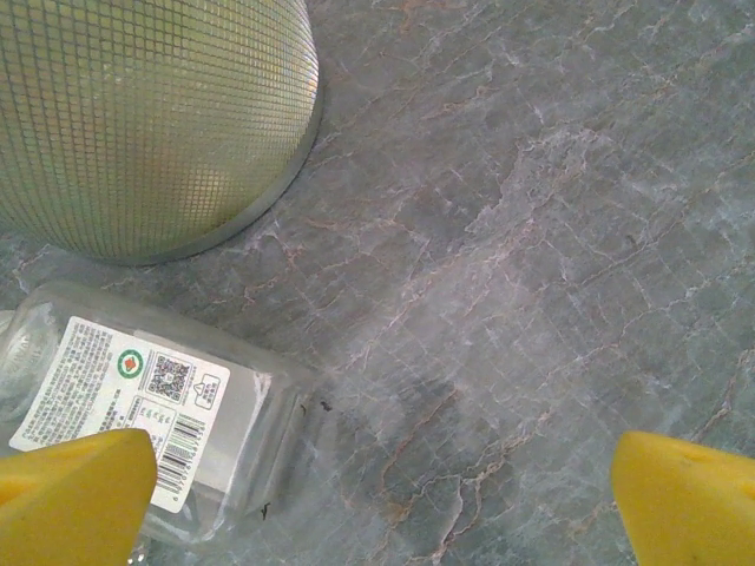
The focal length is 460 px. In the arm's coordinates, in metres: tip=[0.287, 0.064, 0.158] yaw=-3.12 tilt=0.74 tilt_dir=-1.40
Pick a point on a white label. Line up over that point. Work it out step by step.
White label: at (111, 377)
Going straight down, the gripper lands at: (423, 426)
Offset right in the image: about -0.135 m
Offset up in the image: about 0.022 m
Image right, in the arm's axes = (cos(yaw), sin(yaw)) = (cos(-3.12), sin(-3.12)) = (-1.000, -0.022)
Image up, in the arm's axes = (-sin(yaw), cos(yaw)) = (0.022, -1.000)
Move = offset right * image right + offset up * image up = -0.135 * (-1.000, -0.022) + 0.022 * (0.022, -1.000) = (0.135, -0.019) m
Target = tip + move = (0.287, 0.064) + (0.135, -0.019) = (0.422, 0.045) m
Length of the move = sqrt(0.135^2 + (-0.019)^2) = 0.136 m
Lined up before the move (within 0.02 m)? 0.136 >= 0.02, so no
